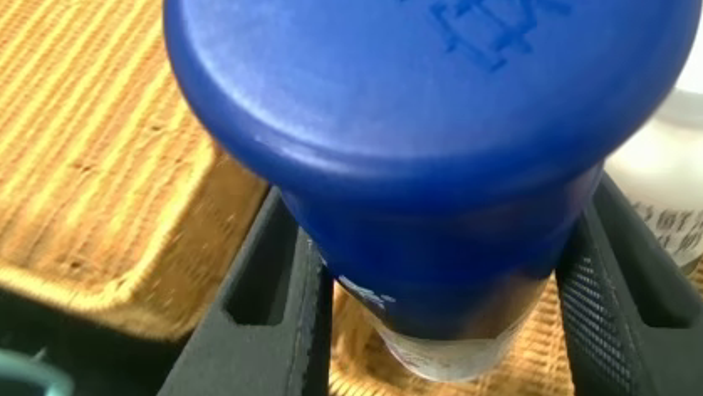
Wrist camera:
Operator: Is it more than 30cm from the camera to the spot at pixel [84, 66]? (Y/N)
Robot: Y
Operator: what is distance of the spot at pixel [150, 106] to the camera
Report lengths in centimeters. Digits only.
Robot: 38.0
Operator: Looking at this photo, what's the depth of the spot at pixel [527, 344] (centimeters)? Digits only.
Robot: 26.7
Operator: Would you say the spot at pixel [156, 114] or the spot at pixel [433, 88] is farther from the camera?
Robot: spot at pixel [156, 114]
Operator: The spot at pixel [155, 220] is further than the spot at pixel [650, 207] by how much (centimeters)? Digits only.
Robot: 15.4
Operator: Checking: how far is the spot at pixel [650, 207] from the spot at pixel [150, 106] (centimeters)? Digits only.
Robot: 31.8
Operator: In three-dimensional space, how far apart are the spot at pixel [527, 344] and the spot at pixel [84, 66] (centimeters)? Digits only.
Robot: 36.0
